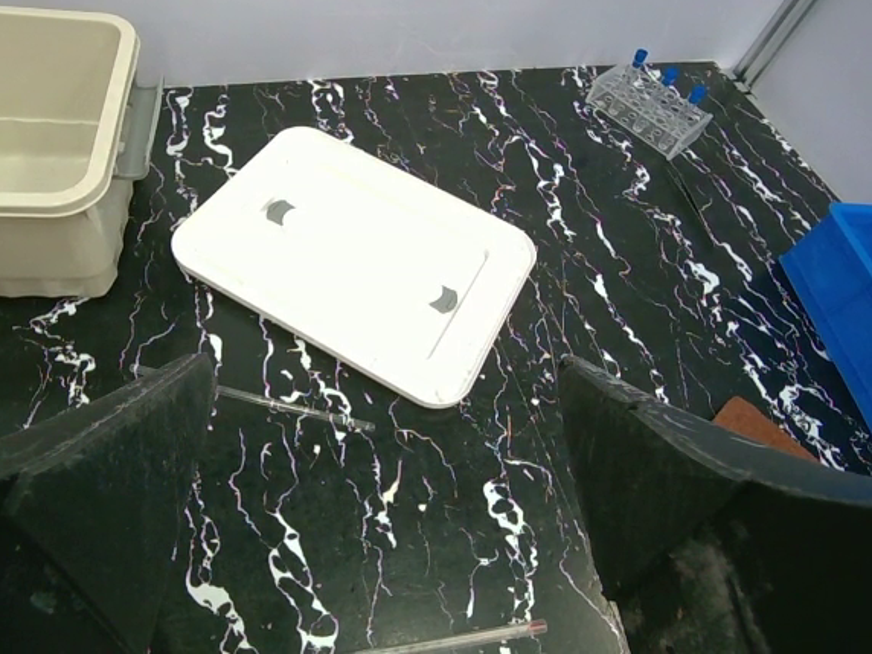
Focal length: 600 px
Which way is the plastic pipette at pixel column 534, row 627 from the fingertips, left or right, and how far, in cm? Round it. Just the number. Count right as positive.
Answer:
10
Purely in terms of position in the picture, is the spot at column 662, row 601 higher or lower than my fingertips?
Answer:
lower
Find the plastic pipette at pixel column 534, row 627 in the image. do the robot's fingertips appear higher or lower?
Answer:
higher
